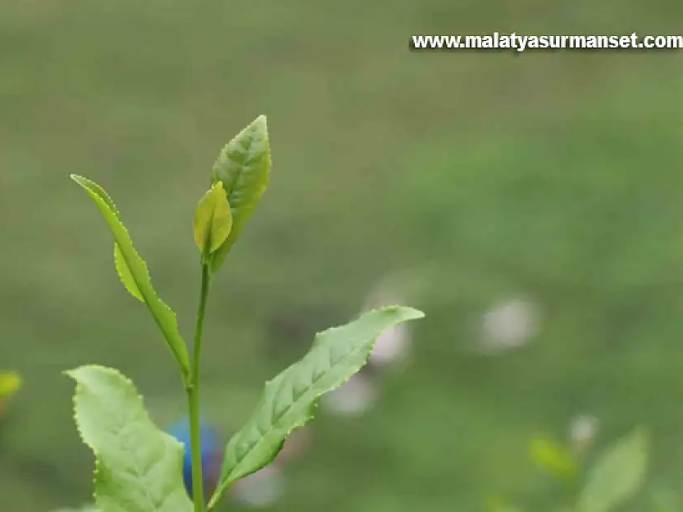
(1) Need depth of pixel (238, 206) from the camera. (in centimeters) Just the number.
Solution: 24.8
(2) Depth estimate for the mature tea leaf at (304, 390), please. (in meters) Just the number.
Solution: 0.242
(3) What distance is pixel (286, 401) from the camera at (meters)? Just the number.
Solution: 0.244
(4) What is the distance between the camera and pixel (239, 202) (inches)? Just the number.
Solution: 9.8
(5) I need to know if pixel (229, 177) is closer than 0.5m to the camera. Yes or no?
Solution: yes
